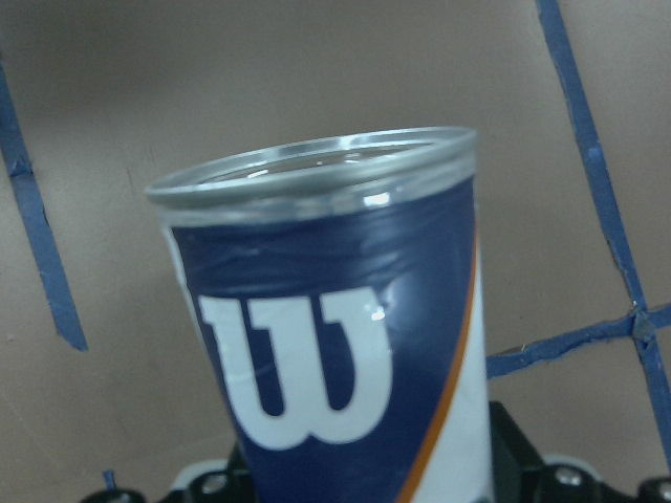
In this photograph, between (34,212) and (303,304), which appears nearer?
(303,304)

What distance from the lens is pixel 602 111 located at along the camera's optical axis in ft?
0.71

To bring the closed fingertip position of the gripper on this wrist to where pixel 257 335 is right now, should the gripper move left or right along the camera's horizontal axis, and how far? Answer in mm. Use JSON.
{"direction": "left", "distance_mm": 28}

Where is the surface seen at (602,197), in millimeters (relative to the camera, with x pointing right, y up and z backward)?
(117, 24, -215)

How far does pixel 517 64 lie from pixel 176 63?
147 millimetres

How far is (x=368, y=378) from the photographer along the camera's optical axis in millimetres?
103

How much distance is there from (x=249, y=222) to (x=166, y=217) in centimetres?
2.1

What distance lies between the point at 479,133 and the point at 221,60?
0.12 meters

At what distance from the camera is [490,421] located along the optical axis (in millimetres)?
134

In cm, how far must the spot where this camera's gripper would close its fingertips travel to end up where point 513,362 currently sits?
8.5

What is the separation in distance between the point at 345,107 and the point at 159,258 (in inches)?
4.03

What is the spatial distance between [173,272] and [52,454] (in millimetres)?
92

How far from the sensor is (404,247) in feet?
0.33

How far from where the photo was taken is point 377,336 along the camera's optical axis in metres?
0.10

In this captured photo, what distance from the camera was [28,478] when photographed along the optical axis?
0.20m

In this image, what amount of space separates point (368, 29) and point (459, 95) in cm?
4.9

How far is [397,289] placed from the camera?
0.334 feet

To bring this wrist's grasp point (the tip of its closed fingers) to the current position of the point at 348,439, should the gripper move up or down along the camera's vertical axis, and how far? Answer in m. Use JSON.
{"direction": "up", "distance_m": 0.017}

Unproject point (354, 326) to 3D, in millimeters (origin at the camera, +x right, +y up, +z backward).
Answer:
(4, -15, -100)

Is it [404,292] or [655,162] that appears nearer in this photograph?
[404,292]

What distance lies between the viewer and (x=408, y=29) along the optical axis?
0.694ft

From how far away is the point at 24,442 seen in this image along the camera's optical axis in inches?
8.07

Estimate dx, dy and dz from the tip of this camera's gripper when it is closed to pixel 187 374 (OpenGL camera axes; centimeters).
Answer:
(-7.6, 0.5, -4.8)

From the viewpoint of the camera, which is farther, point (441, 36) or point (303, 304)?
point (441, 36)

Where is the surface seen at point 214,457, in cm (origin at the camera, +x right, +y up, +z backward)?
(-5.3, -8.8, -20.9)
